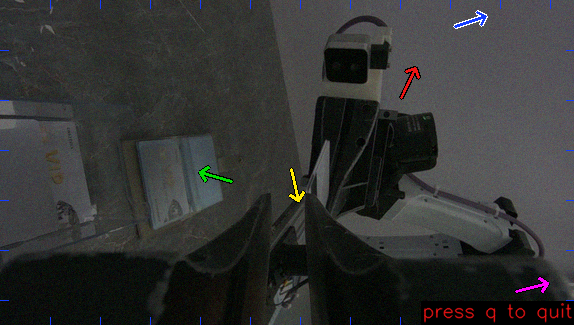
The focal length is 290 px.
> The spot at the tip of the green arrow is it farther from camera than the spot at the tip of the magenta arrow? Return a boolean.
True
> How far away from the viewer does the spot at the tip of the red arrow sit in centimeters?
Approx. 70.5cm.
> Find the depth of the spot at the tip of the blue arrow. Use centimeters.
Approx. 63.7cm.
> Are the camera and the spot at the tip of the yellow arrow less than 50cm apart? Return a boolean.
False
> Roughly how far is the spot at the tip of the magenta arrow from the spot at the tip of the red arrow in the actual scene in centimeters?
Approx. 76.6cm.
